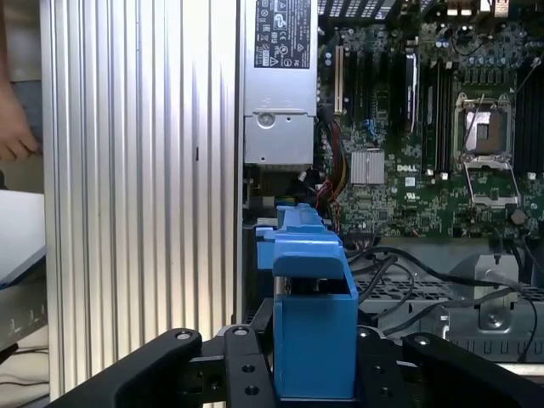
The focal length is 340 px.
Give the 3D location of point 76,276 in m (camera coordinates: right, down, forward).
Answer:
(-0.275, 0.096, 0.472)

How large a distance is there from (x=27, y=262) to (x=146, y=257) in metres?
0.233

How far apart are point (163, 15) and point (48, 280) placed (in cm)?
40.5

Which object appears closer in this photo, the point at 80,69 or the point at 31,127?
the point at 80,69

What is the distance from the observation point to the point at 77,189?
0.469 metres

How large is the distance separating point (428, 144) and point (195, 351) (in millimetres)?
421

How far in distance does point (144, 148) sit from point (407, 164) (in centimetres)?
36.2

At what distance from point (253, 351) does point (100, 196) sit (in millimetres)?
439

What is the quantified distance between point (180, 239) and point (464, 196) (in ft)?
1.296

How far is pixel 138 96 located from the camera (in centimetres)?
46.5

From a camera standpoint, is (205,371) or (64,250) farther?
(64,250)

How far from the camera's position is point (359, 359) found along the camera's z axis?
0.341 ft

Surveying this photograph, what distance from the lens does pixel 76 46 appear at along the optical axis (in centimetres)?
46.2

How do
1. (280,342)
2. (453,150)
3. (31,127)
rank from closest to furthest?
(280,342) < (453,150) < (31,127)

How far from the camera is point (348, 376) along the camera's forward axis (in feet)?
0.333

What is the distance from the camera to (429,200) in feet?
1.494

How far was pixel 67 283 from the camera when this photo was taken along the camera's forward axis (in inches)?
18.58

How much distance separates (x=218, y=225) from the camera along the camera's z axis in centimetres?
47.0

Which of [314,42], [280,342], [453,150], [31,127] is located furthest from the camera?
[31,127]

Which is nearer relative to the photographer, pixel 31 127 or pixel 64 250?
pixel 64 250

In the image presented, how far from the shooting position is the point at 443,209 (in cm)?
45.6

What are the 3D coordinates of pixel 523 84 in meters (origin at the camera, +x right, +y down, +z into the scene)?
(0.337, -0.166, 0.446)

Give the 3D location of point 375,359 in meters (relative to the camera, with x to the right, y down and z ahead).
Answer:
(0.032, 0.046, 0.102)
